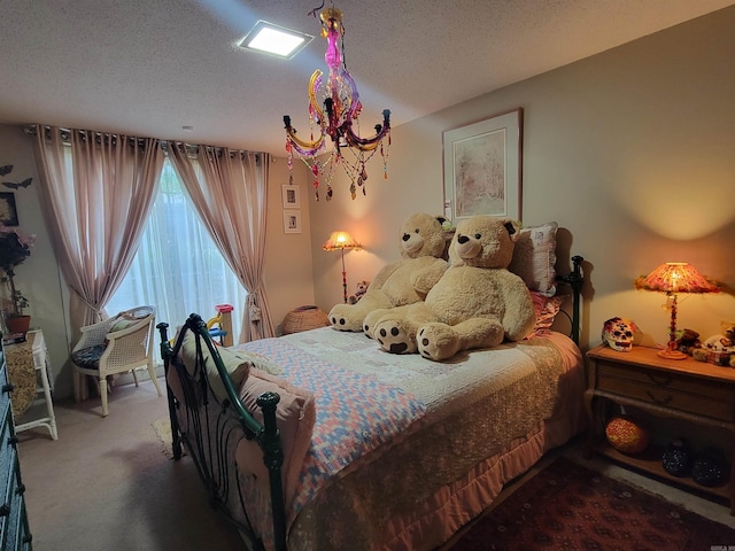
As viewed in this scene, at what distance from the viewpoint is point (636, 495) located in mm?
1877

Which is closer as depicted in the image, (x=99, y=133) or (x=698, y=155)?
(x=698, y=155)

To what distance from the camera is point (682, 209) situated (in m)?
2.03

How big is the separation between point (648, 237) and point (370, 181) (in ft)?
8.27

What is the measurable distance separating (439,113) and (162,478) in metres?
3.31

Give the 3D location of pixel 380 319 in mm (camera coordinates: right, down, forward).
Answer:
(84, 282, 2367)

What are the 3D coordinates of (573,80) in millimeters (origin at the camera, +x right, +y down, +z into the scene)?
(1311, -1238, 2361)

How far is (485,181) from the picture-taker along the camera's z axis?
291cm

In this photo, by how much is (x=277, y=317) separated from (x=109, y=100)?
279 centimetres

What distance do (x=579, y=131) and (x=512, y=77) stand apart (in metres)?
0.59

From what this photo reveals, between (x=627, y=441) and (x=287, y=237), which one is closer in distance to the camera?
(x=627, y=441)

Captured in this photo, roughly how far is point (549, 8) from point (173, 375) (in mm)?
2747

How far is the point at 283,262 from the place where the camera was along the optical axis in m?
4.65

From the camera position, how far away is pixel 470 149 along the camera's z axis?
9.70ft

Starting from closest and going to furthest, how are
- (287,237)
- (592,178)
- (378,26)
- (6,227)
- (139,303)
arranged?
1. (378,26)
2. (592,178)
3. (6,227)
4. (139,303)
5. (287,237)

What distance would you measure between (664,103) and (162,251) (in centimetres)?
419

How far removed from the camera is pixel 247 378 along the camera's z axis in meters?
1.47

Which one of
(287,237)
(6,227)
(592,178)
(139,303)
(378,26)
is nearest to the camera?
(378,26)

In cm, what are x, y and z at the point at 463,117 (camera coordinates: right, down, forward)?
(77, -127, 300)

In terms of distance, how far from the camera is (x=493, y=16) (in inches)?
71.1

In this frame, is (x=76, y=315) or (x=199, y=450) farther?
(x=76, y=315)

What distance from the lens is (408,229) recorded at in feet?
9.82

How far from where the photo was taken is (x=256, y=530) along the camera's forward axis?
141 centimetres
